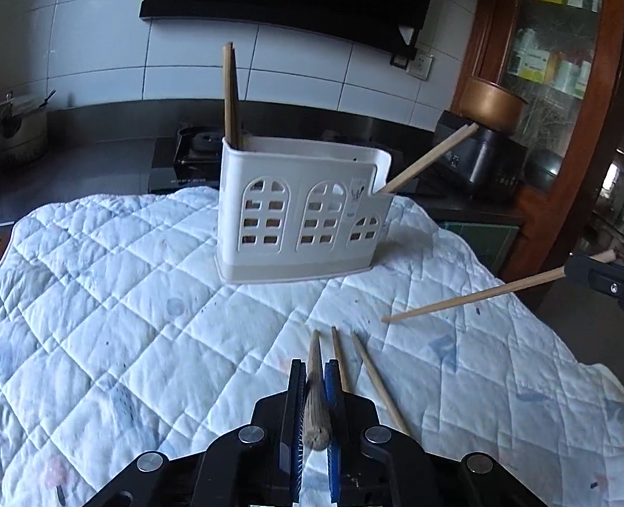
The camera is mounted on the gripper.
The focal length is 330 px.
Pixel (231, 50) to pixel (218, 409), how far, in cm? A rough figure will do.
They're about 32 cm apart.
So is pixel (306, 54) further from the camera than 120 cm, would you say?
no
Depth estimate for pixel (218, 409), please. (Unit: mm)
216 mm from the camera.
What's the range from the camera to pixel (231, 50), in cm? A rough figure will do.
Depth: 27 cm.
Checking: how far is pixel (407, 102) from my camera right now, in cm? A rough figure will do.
Pixel (407, 102) sits about 117 cm away.
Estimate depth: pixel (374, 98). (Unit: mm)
Its depth is about 1120 mm.
